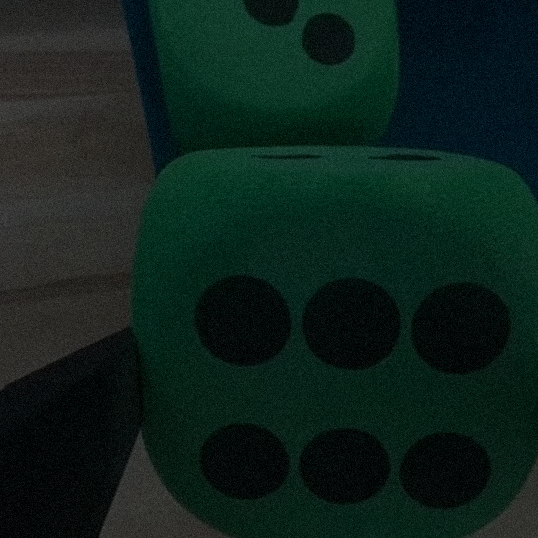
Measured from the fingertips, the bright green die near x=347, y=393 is 0.02 meters away.
